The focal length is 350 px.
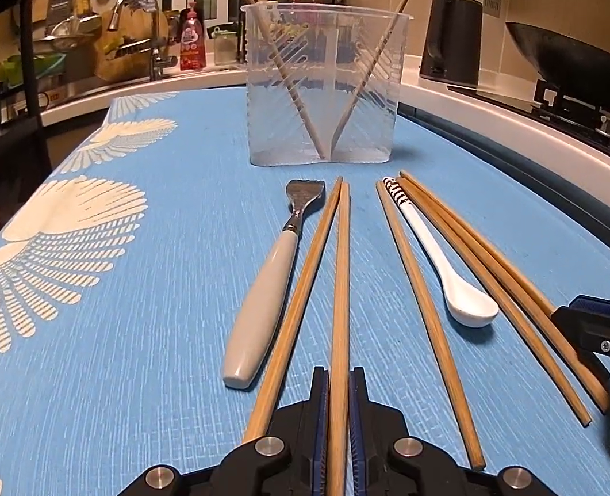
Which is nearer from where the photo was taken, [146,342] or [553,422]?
[553,422]

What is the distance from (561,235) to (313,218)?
19.6 cm

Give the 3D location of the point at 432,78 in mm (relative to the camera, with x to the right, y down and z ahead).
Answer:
(301, -430, 769)

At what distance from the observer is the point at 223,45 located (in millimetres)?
1220

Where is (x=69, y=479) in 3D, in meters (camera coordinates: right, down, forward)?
(-0.085, 0.075, 0.083)

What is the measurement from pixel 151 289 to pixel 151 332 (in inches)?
1.33

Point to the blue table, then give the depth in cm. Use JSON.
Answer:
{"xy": [155, 317], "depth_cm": 15.6}

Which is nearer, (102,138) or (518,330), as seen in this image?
(518,330)

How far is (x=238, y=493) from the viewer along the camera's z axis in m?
0.06

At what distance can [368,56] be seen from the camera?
0.29m

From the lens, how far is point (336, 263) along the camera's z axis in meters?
0.19

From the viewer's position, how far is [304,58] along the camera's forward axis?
281mm

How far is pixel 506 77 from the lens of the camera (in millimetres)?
937

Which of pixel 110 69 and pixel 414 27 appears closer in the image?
pixel 414 27

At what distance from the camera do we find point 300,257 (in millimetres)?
195

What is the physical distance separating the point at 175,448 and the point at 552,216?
0.32 metres

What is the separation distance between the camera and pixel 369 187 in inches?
11.06

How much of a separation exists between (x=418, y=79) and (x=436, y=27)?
150mm
